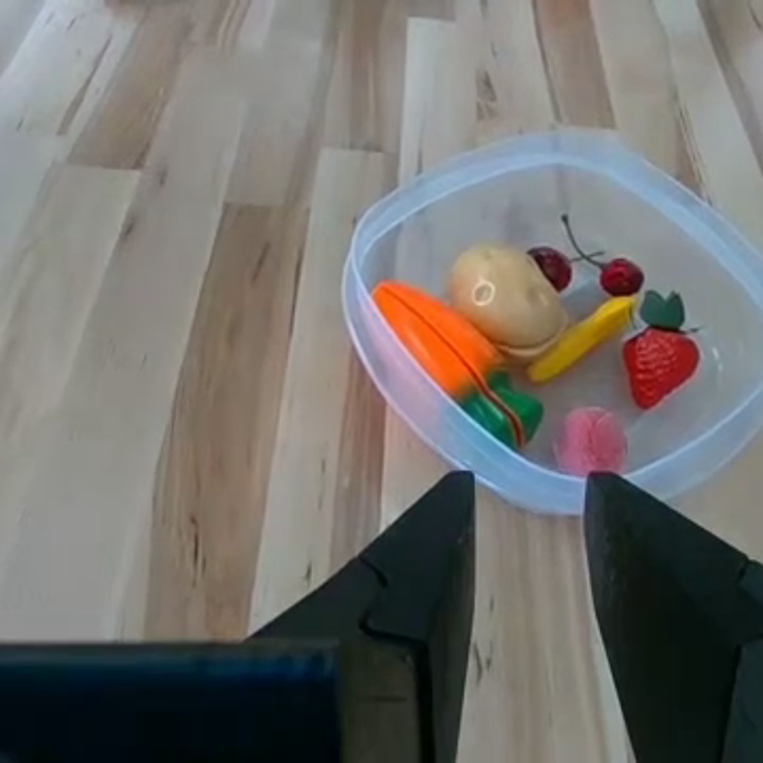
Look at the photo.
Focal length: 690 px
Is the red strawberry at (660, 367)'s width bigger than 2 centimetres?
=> yes
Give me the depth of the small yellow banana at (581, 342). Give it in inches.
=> Roughly 12.3 inches from the viewpoint.
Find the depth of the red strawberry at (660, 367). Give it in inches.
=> Its depth is about 11.9 inches.
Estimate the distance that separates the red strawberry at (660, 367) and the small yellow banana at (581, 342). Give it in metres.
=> About 0.037 metres, straight-line.
